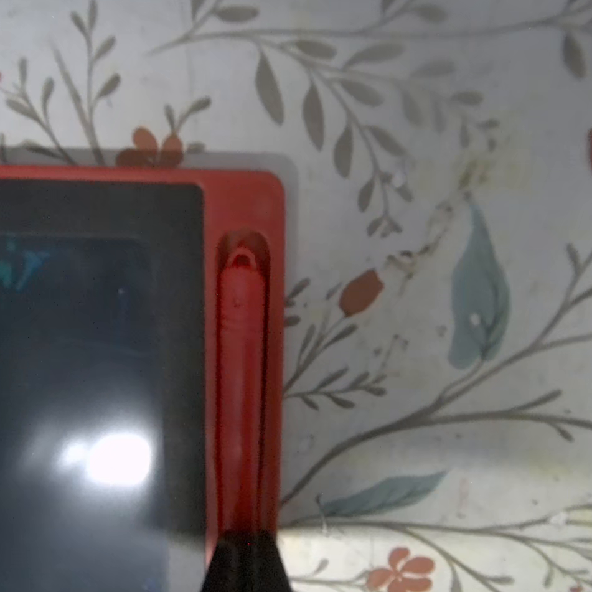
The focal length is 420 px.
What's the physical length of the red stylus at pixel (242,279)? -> 2.3 inches
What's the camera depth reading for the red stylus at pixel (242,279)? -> 3.2 inches
